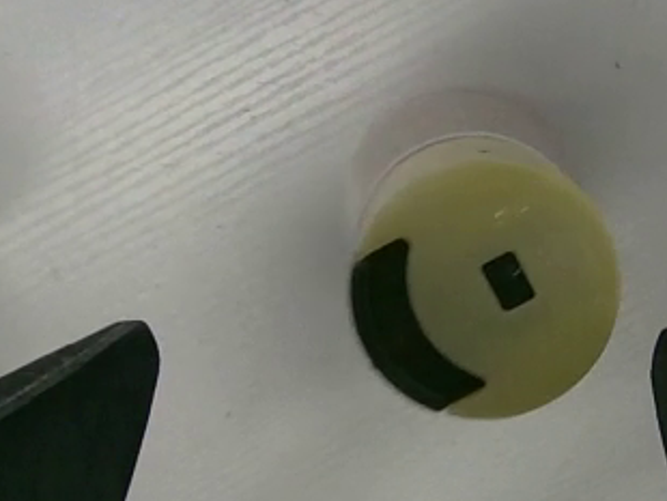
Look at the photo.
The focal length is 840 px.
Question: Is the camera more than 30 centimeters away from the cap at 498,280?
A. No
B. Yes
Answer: A

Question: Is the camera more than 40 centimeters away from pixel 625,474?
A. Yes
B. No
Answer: B

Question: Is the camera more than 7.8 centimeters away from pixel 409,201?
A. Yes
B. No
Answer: A

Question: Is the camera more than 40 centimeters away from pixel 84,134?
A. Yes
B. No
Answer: B

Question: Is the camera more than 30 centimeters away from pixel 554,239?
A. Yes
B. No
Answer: B

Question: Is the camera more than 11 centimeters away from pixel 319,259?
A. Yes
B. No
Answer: A

